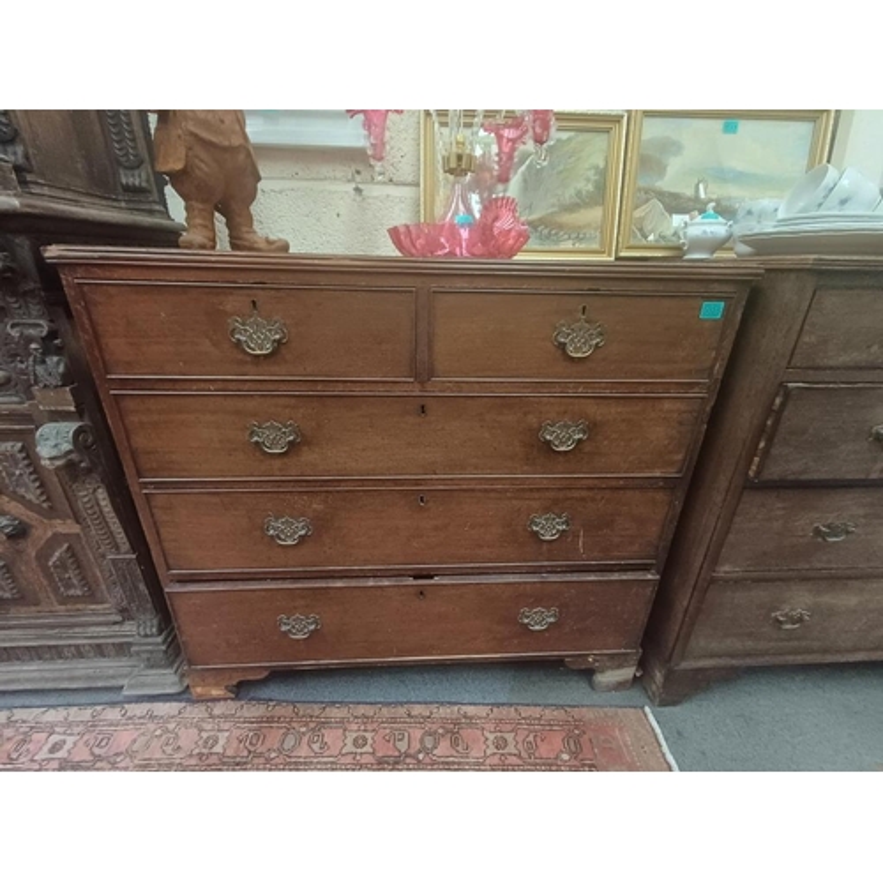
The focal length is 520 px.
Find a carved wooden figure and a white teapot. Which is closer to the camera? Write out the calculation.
Carved wooden figure: pixel (212, 175), depth: about 80.4 cm
White teapot: pixel (705, 235), depth: about 92.0 cm
Comparison: 80.4 < 92.0
Closer to the camera: carved wooden figure
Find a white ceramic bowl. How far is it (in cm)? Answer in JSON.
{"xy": [809, 191], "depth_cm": 81.5}
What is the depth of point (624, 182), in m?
1.068
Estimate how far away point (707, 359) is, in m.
0.790
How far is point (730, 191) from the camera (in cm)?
108.6
